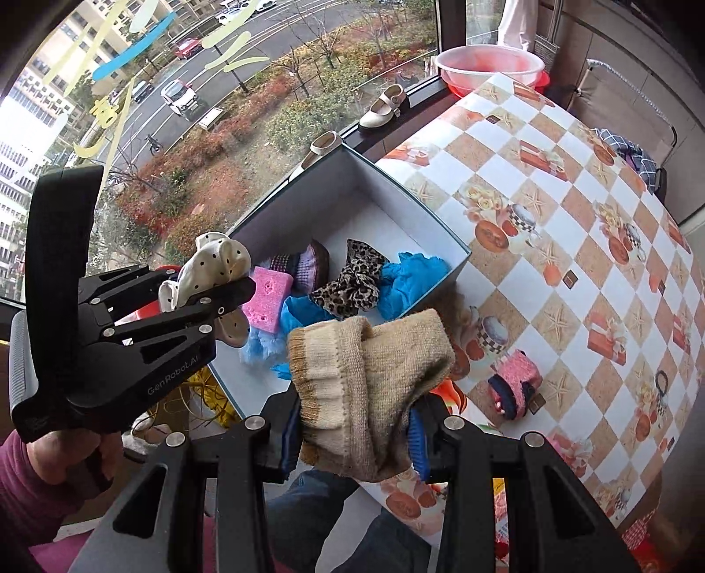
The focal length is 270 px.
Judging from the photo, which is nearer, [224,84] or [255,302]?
[255,302]

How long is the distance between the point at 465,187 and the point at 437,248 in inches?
5.32

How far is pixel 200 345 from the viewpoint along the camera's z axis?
115 millimetres

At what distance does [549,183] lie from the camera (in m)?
0.33

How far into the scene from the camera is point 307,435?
0.294 feet

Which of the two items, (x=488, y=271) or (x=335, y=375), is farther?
(x=488, y=271)

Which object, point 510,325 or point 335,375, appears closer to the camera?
point 335,375

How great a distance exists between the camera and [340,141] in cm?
77.1

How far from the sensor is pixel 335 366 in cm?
9.0

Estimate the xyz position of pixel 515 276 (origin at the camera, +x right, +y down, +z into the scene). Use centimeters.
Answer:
(21.1, -3.3, 31.5)

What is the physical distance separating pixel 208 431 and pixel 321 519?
0.79m

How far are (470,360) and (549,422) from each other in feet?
0.49

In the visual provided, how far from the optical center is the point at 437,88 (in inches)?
33.69

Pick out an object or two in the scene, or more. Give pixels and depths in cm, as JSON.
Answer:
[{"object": "pink sponge block", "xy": [267, 300], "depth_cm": 30.1}, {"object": "leopard-print scrunchie", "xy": [353, 282], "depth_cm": 28.5}, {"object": "crumpled blue cloth", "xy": [410, 278], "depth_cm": 27.3}, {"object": "checked tablecloth", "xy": [573, 221], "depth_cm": 30.7}, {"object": "paler ribbed cuff", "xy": [375, 375], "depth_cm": 9.2}]

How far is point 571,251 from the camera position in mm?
301

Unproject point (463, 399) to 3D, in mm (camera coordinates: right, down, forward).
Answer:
(108, 98, 245)

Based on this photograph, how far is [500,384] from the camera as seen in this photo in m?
0.26

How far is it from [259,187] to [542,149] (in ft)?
3.65
